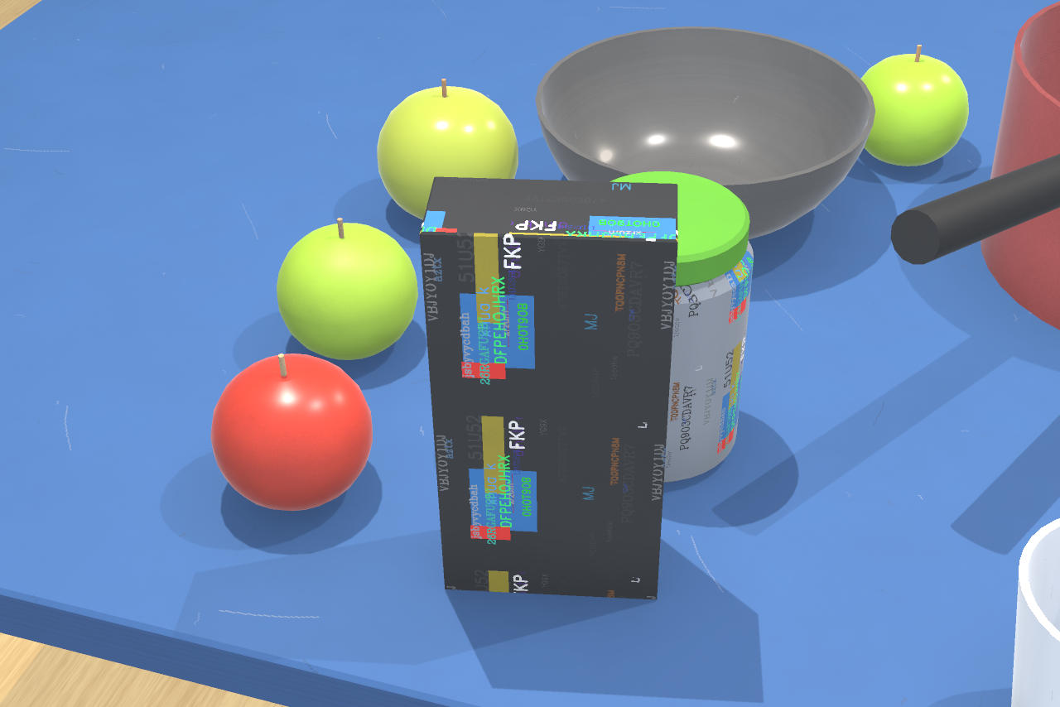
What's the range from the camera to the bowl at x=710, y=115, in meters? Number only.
0.871
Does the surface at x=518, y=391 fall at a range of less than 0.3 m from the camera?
Nope
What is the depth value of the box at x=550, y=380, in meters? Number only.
0.522
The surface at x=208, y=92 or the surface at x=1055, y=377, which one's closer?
surface at x=1055, y=377
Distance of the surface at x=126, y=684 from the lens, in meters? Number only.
1.632
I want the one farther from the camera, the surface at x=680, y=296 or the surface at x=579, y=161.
surface at x=579, y=161
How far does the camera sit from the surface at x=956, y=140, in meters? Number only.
0.843
